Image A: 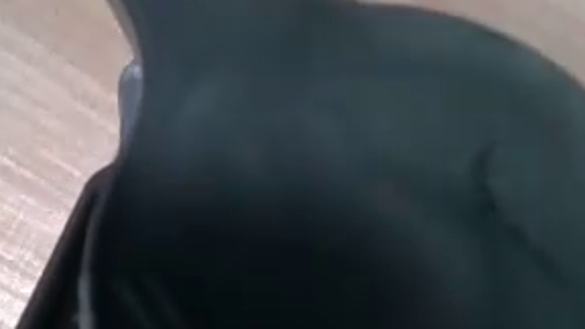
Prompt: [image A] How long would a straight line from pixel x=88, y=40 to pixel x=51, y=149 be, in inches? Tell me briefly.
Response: As the crow flies, pixel x=88, y=40 to pixel x=51, y=149 is 1.9 inches.

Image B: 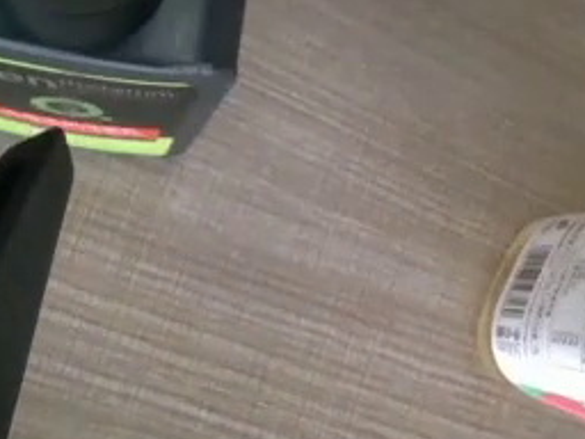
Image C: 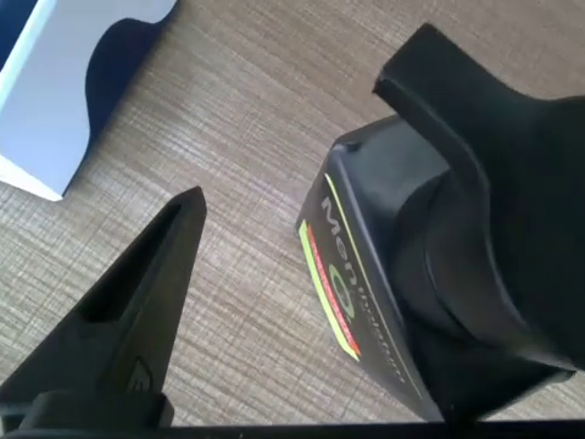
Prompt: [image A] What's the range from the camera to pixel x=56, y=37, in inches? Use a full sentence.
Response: Relative to the camera, pixel x=56, y=37 sits at a depth of 9.7 inches.

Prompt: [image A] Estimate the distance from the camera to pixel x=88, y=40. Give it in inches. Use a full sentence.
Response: From where the picture was taken, pixel x=88, y=40 is about 9.9 inches away.

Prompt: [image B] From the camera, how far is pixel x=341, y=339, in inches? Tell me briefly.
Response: The photo places pixel x=341, y=339 at a depth of 9.8 inches.

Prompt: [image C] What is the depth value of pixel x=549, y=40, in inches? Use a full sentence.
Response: From the look of it, pixel x=549, y=40 is 8.3 inches from the camera.

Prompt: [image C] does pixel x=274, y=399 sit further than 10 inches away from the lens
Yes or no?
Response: No

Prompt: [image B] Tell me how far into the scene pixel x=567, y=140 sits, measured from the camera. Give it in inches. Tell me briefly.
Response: The camera sees pixel x=567, y=140 at a depth of 11.0 inches.

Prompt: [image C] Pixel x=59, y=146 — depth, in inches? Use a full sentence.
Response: The distance between the camera and pixel x=59, y=146 comes out to 6.4 inches.

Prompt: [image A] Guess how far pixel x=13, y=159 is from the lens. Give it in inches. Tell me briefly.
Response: Pixel x=13, y=159 lies at roughly 8.7 inches from the camera.

